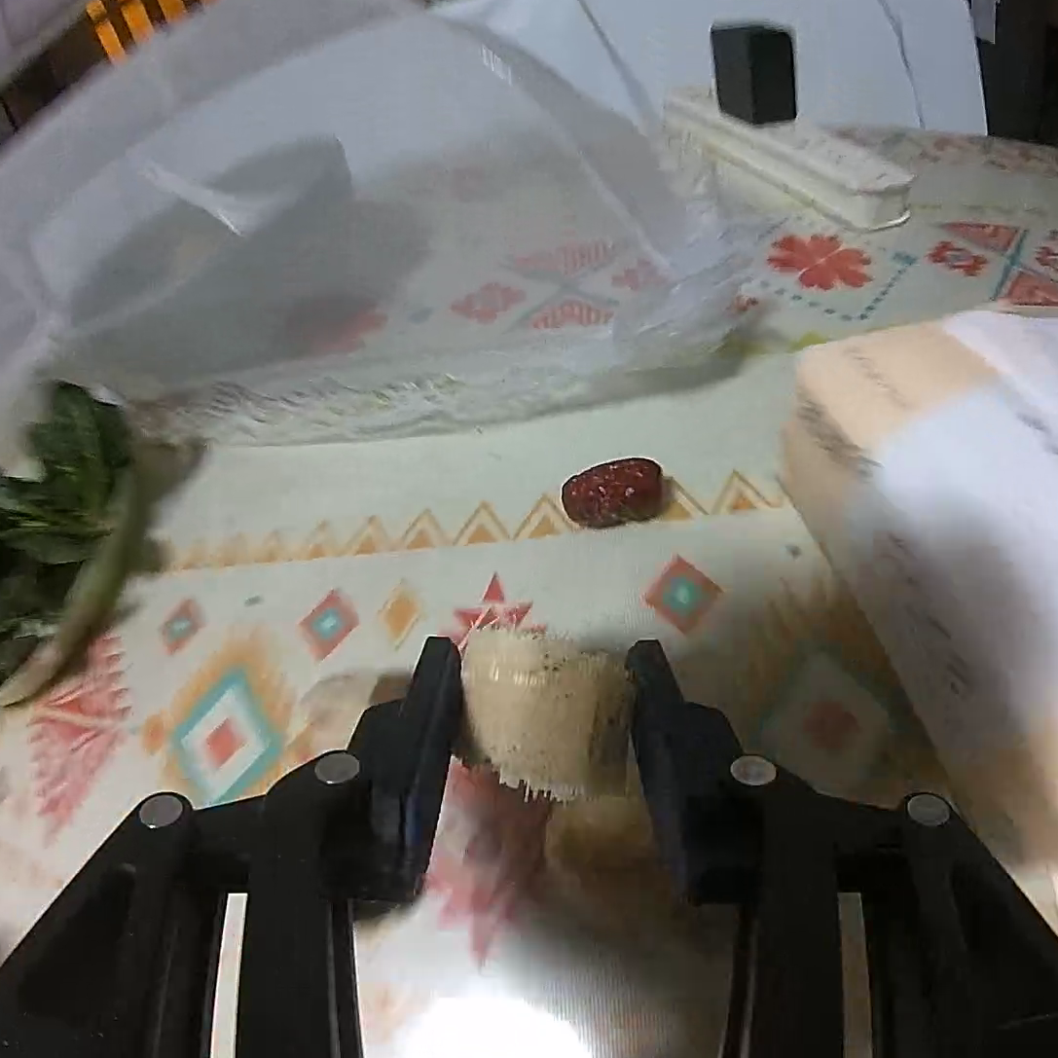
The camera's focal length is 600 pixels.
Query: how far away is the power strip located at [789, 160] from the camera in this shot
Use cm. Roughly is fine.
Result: approximately 28 cm
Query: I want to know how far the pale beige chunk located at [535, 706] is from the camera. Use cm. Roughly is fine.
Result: approximately 10 cm
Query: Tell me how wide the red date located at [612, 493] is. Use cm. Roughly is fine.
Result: approximately 2 cm
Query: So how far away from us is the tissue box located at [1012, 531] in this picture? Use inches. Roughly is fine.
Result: approximately 4 in
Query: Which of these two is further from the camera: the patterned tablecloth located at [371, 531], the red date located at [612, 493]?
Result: the patterned tablecloth
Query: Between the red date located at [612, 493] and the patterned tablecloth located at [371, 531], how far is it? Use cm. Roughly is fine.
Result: approximately 9 cm
